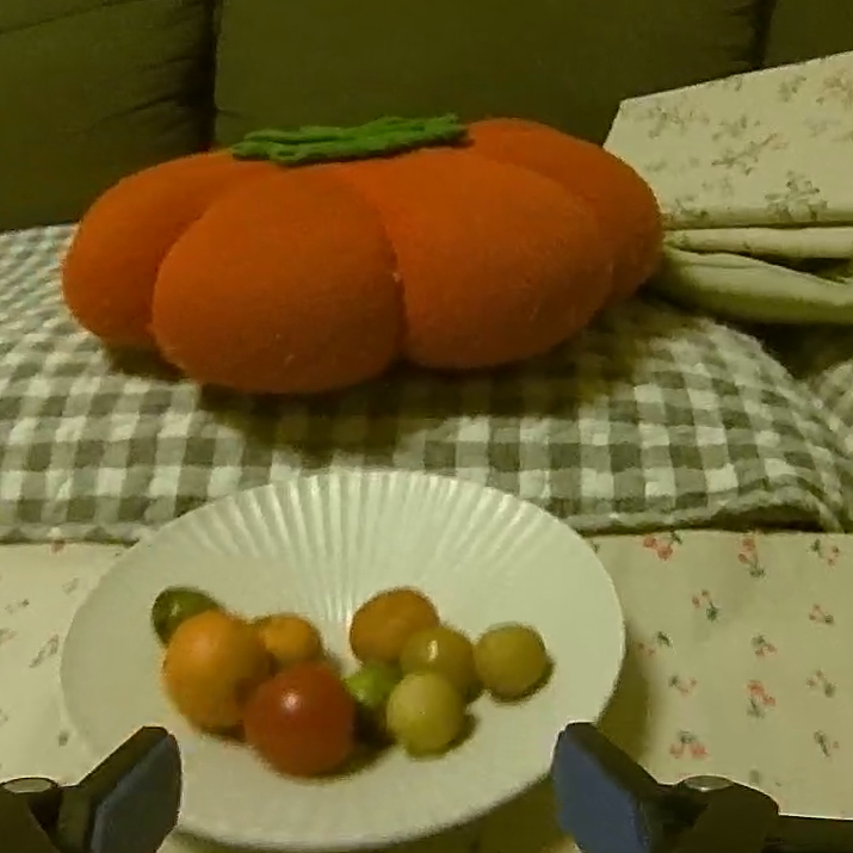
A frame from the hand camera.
Planning a pinch grasp: is the tomato at <297, 718> narrower than the 0.05 m finger gap?
Yes.

So how far away from us is the tomato at <297, 718> in this picture (metres)? Roughly is fine.
0.29

What's the z-distance of the ribbed white plate from the camera (metres)? Roughly is fine.
0.40

